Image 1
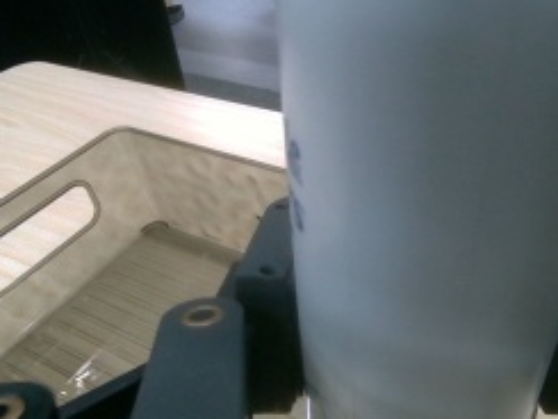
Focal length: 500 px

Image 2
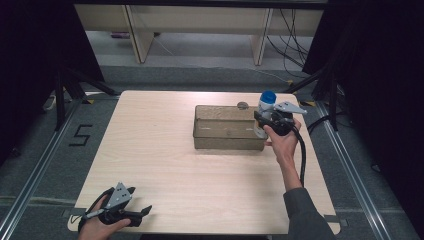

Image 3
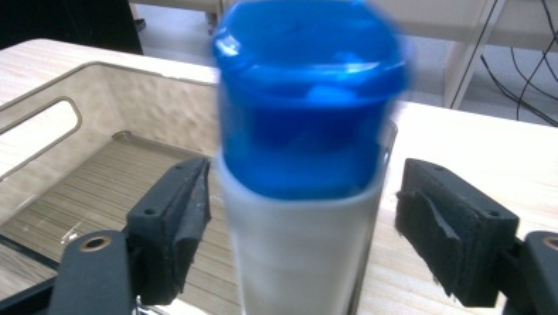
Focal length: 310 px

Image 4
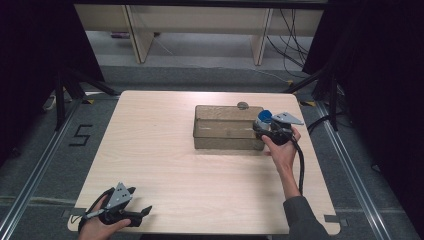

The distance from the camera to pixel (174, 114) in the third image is 0.270 m.
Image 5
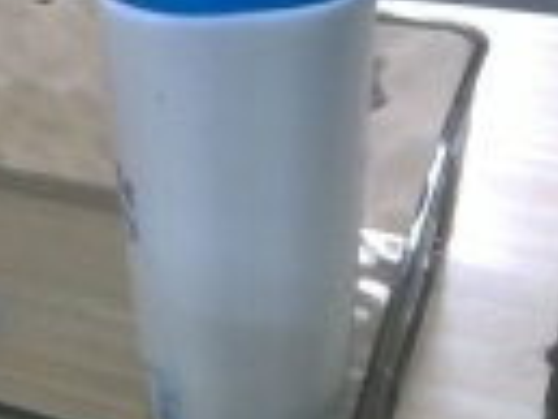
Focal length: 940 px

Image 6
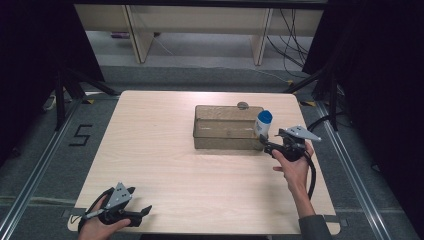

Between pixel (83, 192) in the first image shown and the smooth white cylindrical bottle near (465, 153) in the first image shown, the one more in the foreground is the smooth white cylindrical bottle near (465, 153) in the first image shown.
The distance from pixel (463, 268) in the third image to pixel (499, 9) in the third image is 1.395 m.
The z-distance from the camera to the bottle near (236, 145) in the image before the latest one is 0.113 m.
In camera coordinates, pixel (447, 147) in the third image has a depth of 0.290 m.
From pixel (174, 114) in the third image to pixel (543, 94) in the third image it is 1.843 m.
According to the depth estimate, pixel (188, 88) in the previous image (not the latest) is 0.109 m from the camera.
